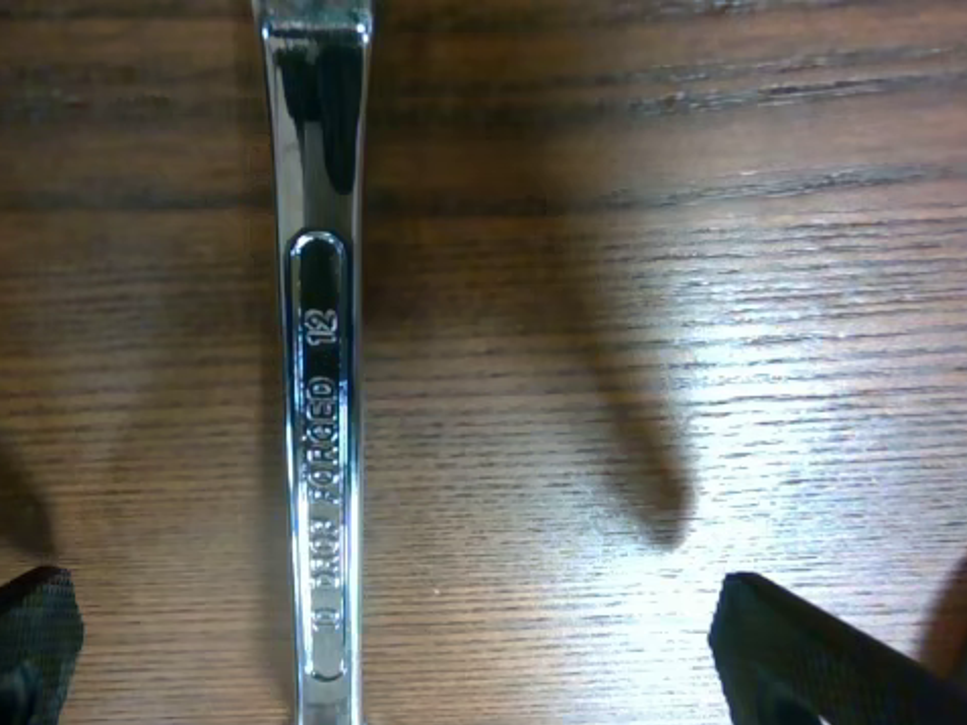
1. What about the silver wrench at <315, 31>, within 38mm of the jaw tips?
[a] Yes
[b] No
[b] No
